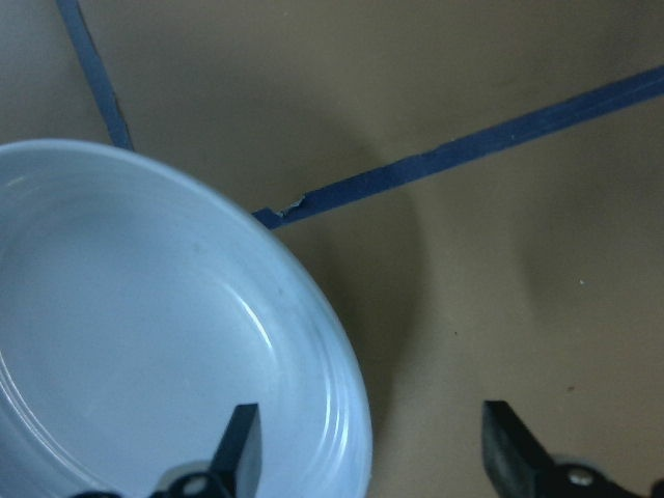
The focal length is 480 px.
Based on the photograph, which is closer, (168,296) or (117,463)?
(168,296)

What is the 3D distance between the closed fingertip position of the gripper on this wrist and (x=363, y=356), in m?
0.058

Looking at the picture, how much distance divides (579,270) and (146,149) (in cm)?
19.1

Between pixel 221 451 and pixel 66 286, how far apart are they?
0.456 ft

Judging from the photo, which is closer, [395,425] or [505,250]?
[505,250]

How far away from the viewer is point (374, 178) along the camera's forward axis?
0.656 feet

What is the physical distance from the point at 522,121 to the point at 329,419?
147 mm

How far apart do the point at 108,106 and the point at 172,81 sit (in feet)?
0.110

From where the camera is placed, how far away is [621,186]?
18.3 centimetres

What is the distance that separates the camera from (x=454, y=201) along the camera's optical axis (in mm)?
196

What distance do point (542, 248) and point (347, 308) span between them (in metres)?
0.085

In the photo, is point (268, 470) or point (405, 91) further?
point (268, 470)

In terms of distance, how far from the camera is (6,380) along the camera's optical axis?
0.232 m

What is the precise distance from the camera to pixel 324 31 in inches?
7.54

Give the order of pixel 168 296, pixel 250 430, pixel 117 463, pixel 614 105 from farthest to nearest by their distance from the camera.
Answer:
pixel 117 463
pixel 168 296
pixel 614 105
pixel 250 430

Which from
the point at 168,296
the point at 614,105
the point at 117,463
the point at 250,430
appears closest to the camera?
the point at 250,430

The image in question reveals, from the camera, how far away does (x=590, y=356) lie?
0.653 feet

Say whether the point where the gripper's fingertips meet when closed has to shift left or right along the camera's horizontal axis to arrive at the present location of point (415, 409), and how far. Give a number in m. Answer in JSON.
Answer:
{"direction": "right", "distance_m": 0.025}

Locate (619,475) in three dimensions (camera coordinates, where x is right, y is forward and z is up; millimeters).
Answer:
(123, 207, -98)

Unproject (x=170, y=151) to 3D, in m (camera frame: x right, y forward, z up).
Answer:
(-0.073, 0.214, 0.043)

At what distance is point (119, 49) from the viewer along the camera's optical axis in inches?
8.21

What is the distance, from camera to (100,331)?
0.225 meters

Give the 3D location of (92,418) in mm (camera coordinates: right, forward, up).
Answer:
(-119, 237, -84)

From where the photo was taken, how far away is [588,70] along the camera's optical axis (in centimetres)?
17.7

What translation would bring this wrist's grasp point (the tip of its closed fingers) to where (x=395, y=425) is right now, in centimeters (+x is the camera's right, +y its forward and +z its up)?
(1.7, 6.2, -2.4)

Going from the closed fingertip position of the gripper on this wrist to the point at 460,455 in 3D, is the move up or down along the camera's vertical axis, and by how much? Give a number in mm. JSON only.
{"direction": "down", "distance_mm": 36}

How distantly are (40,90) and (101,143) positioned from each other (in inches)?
1.47
